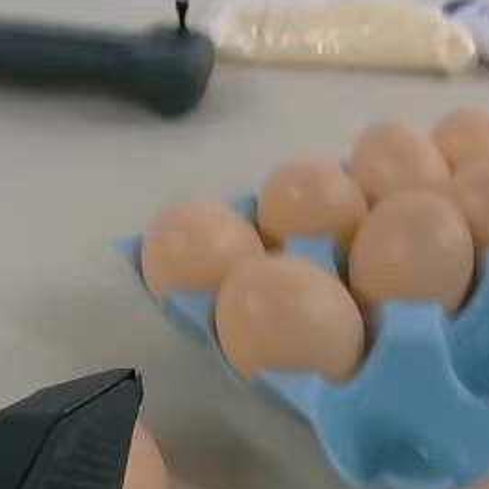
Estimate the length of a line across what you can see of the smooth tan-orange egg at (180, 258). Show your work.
Real size ≈ 3.7 cm
Endpoints: (147, 284), (238, 215)
Apparent size = √((238 - 147)² + (284 - 215)²) = 114 px
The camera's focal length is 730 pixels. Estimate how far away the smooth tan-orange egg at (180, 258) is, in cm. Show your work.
Depth = focal length × real size / apparent size = 730 × 3.7 / 114 = 23.7 cm
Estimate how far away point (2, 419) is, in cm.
7.6
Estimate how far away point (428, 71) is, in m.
0.509
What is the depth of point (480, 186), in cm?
24.6
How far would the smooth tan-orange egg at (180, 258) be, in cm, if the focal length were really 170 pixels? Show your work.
Depth = focal length × real size / apparent size = 170 × 3.7 / 114 = 5.5 cm
